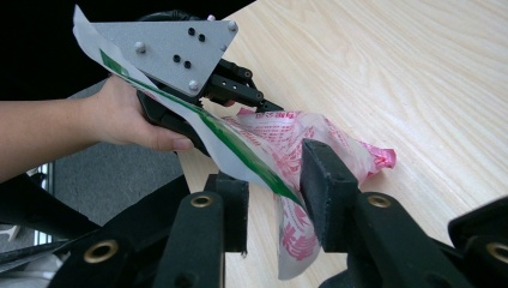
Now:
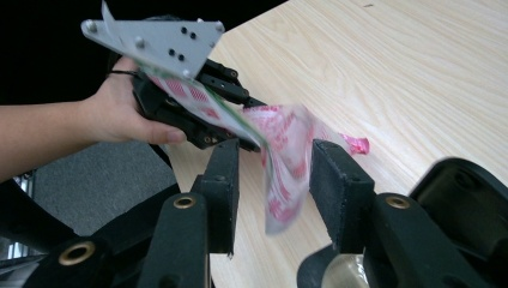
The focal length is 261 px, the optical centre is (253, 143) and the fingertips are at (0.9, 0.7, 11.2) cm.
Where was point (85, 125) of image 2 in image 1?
[88, 126]
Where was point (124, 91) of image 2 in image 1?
[127, 92]
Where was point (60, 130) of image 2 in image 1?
[63, 130]
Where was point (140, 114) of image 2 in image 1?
[145, 118]
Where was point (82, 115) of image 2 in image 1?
[84, 116]
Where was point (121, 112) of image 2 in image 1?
[125, 115]
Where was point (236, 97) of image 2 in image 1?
[249, 100]
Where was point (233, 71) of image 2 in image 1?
[246, 70]
